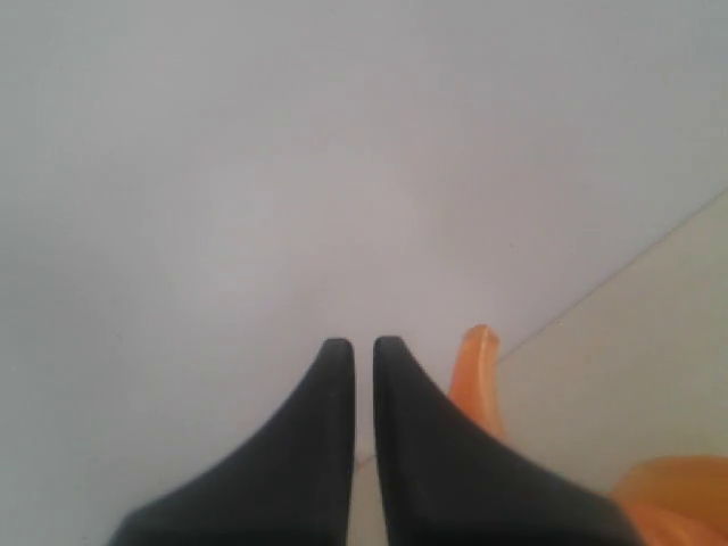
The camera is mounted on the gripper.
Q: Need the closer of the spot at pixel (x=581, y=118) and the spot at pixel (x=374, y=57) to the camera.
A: the spot at pixel (x=374, y=57)
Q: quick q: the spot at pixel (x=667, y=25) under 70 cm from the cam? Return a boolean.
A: true
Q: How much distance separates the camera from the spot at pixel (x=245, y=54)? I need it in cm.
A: about 32.3 cm
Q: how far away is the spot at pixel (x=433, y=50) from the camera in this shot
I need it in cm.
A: about 36.4 cm
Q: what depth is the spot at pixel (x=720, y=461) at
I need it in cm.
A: about 36.1 cm
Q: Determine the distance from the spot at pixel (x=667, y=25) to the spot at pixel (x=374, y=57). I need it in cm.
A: about 23.8 cm
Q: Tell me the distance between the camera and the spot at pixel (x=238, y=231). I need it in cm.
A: about 36.6 cm
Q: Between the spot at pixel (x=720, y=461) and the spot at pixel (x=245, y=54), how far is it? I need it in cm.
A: about 38.8 cm
